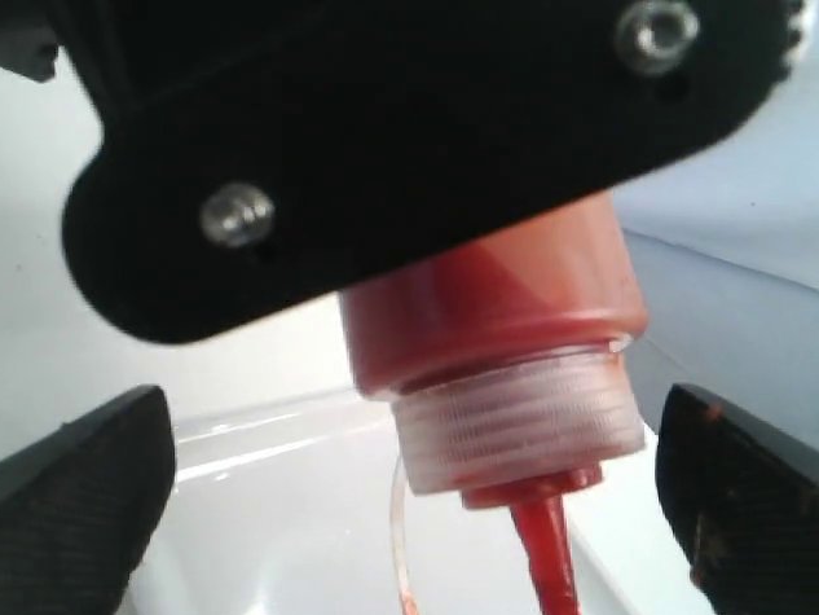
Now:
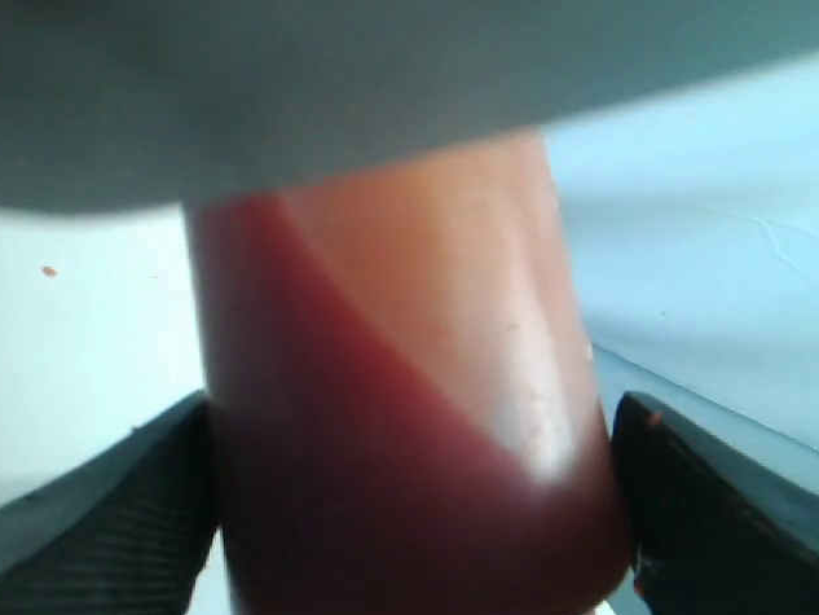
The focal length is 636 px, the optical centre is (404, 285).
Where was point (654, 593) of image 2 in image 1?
on the gripper
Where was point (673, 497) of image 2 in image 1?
on the gripper
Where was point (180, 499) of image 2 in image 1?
on the gripper
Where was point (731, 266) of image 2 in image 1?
out of view
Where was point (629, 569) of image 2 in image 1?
on the gripper
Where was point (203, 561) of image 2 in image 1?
on the gripper
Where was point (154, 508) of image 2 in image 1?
on the gripper
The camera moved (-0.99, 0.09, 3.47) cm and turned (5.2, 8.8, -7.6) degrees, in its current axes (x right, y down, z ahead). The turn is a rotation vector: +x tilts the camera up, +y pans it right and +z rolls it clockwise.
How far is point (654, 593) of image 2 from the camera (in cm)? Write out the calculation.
Match in image 1: it moves with the camera, so can't triangulate
Depth ~ 7.6 cm
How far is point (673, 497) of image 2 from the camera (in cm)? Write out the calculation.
Match in image 1: it moves with the camera, so can't triangulate
Depth ~ 7.7 cm
